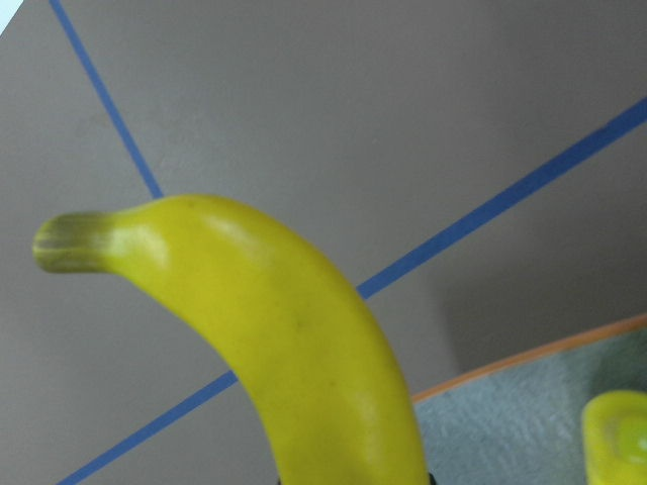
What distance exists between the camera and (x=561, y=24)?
0.248 m

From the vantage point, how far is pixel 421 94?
0.924 feet

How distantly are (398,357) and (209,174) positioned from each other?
19.1 centimetres

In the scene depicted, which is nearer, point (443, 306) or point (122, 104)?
point (443, 306)

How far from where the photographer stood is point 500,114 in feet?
0.862

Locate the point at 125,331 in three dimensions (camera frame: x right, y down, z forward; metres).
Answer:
(-0.169, 0.075, 0.402)

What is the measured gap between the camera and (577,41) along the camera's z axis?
0.245 m

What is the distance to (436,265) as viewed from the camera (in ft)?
0.928

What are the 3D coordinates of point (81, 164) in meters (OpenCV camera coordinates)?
(-0.214, -0.071, 0.415)

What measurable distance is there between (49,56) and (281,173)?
272 millimetres

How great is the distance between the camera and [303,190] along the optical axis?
0.320 meters

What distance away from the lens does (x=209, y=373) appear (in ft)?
1.194

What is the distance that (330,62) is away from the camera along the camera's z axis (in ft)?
1.005

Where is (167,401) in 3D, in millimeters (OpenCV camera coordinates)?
(-128, 129, 385)

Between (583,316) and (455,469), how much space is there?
0.105m

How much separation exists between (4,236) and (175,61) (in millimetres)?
269

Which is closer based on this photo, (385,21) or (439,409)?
(439,409)

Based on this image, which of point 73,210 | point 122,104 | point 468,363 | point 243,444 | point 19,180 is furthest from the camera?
point 19,180

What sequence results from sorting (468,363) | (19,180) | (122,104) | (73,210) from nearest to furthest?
(468,363) → (122,104) → (73,210) → (19,180)

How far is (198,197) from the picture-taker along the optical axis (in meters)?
0.118

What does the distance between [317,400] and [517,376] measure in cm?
14.5

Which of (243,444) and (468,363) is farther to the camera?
(243,444)

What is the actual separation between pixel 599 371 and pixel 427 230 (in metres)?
0.118
